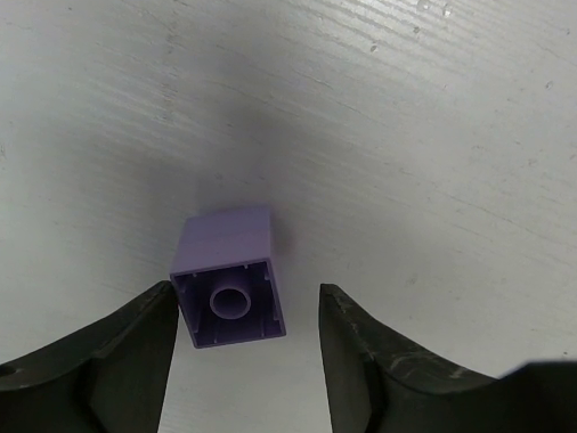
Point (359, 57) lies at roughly 5.9in from the camera.
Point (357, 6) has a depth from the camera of 5.6in.
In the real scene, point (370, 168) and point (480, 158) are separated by 1.6in, point to point.
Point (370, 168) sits 6.6in from the camera.
